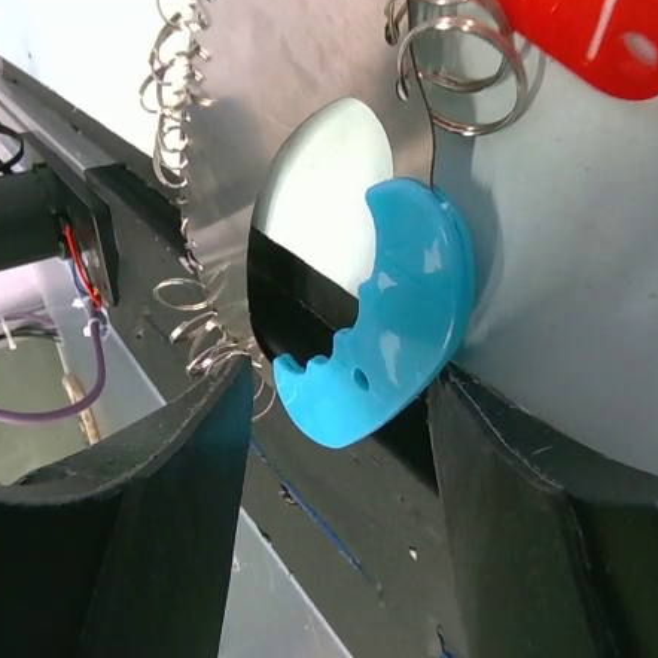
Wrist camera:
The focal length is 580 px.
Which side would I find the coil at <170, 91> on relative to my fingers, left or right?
left

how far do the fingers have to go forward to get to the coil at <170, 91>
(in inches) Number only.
4.1

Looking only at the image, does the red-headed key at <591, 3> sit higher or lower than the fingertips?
higher

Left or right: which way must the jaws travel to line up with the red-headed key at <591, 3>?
right

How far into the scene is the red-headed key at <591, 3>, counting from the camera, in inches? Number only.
3.0

